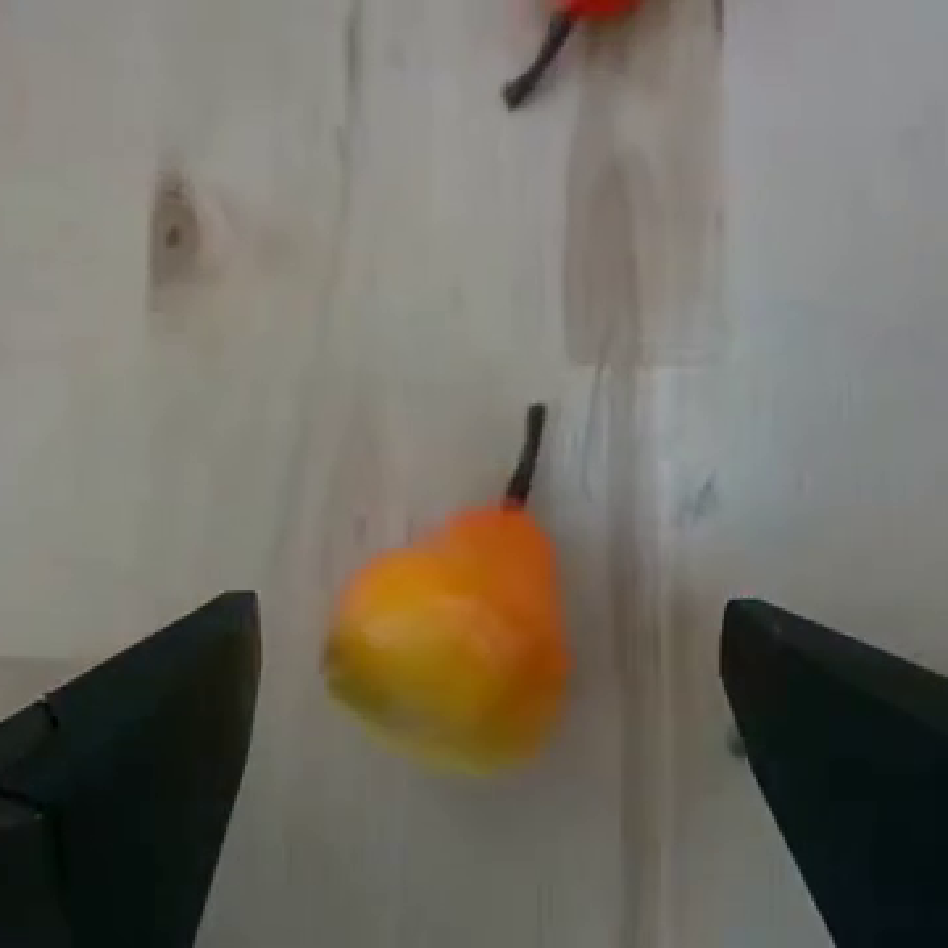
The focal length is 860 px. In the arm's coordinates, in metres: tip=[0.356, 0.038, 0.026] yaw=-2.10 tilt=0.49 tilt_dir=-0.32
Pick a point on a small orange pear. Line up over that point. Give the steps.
Small orange pear: pixel (454, 641)
Spot straight below the gripper: (494, 630)
Gap right in the picture ≈ -0.004 m
Gap up in the picture ≈ -0.001 m
Picture right, in the arm's axes = (cos(yaw), sin(yaw)) = (cos(-2.10), sin(-2.10)) = (-0.505, -0.863)
Picture up, in the arm's axes = (-sin(yaw), cos(yaw)) = (0.863, -0.505)
Move = gap right · picture right + gap up · picture up = -0.004 · (-0.505, -0.863) + (-0.001) · (0.863, -0.505) = (0.001, 0.004) m
Goal = tip + move = (0.356, 0.038) + (0.001, 0.004) = (0.357, 0.042) m
Distance to move = √(0.001² + 0.004²) = 0.004 m
Lined up before moving (within 0.02 m)? 0.004 < 0.02, so yes
